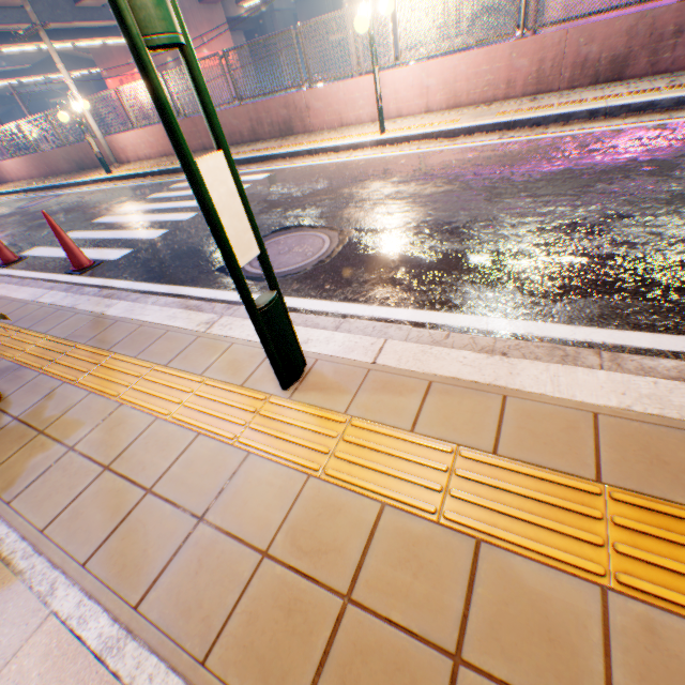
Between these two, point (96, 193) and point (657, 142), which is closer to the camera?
point (657, 142)

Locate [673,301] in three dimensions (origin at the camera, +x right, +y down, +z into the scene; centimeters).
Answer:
(206, -26, 213)

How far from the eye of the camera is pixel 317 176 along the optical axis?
21.9 ft

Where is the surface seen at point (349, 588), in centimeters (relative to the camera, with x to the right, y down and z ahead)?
(2, 81, 113)

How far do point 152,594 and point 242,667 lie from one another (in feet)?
1.44

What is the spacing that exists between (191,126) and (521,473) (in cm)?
1391

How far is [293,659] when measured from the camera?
3.33ft

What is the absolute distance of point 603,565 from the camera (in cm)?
104

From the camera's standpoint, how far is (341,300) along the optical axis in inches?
115

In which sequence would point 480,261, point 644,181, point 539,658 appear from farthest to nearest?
1. point 644,181
2. point 480,261
3. point 539,658

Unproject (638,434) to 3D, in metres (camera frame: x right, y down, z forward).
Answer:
(1.15, 0.35, 1.33)

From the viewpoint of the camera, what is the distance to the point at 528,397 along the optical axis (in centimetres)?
155

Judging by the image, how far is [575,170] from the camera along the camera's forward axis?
416 centimetres

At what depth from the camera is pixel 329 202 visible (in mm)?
5164

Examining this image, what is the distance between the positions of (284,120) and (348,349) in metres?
10.3

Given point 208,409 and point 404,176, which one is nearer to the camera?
point 208,409

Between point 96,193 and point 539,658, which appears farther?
point 96,193

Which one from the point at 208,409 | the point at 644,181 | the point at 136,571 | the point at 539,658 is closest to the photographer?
the point at 539,658

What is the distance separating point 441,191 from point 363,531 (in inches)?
175

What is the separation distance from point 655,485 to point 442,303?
1661mm

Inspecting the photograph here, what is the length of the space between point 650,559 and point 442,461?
0.65 meters

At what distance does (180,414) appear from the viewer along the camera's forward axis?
1909mm

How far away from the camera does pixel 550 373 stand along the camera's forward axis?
1.63 metres
